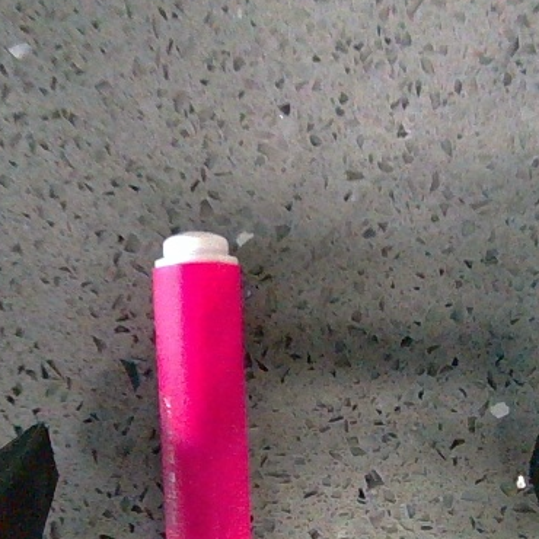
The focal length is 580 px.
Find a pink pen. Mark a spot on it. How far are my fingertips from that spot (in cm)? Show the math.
Where the fingertips would meet: at (282, 445), depth ≈ 10.0 cm
Pink pen: at (198, 286), depth ≈ 9.5 cm
Forward = object depth − fingertip depth = 9.5 − 10.0 = -0.5 cm
Right of the fingertips ≈ -1.4 cm
Down from the fingertips ≈ -2.7 cm
Total distance = √(forward² + right² + down²) = √((-0.5)² + (-1.4)² + (-2.7)²) = 3.1 cm
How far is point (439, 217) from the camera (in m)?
0.11
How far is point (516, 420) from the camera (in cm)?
10.7
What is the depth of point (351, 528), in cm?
10.7
